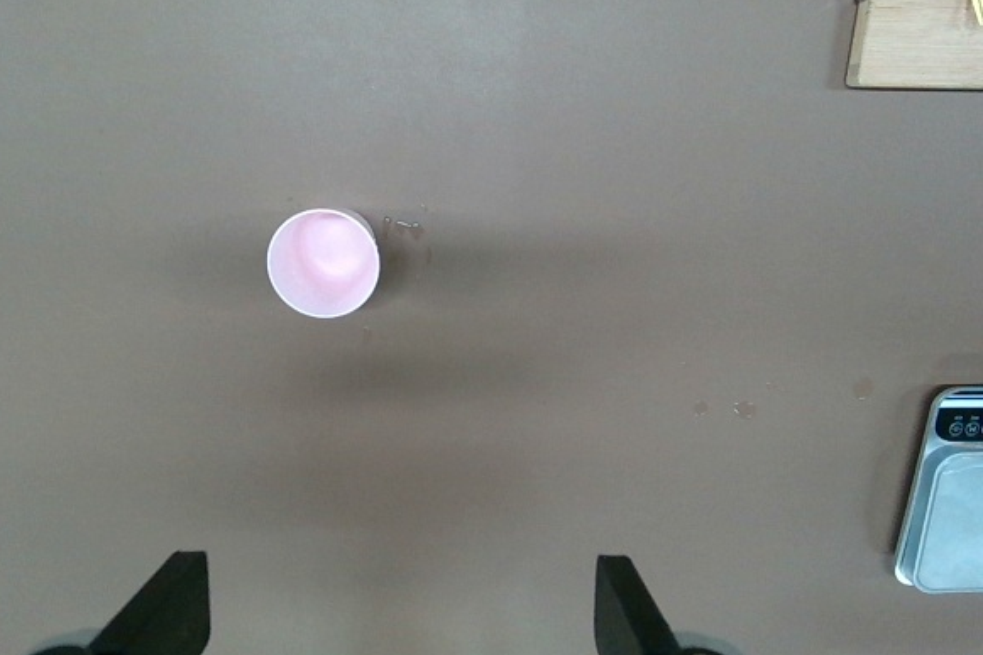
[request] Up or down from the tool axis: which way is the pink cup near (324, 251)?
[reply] up
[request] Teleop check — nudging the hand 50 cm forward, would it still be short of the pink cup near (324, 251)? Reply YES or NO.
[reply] NO
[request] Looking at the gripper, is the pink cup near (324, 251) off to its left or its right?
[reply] left
